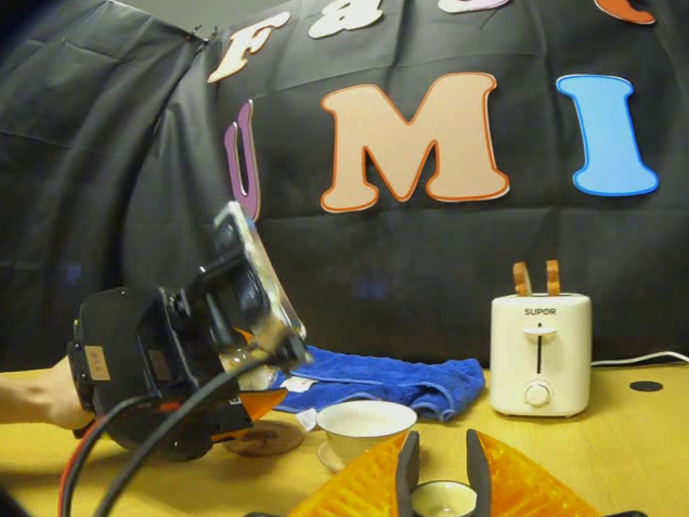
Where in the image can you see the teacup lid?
(444,500)

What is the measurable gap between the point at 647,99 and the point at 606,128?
140 mm

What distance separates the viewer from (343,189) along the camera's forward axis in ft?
2.366

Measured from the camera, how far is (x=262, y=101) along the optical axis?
896 mm

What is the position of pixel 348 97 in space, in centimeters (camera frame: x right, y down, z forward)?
(-1.7, -41.7, 71.8)

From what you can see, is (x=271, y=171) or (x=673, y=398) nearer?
(x=673, y=398)

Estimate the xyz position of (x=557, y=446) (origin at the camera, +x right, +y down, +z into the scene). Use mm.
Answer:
(206, 223, 255)

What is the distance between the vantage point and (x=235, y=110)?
966 millimetres

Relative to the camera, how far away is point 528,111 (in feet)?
1.808

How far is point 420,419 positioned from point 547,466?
19.2 centimetres

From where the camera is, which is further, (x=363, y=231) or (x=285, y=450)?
(x=363, y=231)

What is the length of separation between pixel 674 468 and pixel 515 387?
0.230 meters

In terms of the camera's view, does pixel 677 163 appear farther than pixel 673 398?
Yes

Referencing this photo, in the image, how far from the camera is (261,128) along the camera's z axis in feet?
2.871

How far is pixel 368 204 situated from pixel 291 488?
0.581m

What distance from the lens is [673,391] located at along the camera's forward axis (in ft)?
0.954

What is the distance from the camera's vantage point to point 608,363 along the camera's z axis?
1.532 feet

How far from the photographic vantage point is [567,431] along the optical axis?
11.03 inches
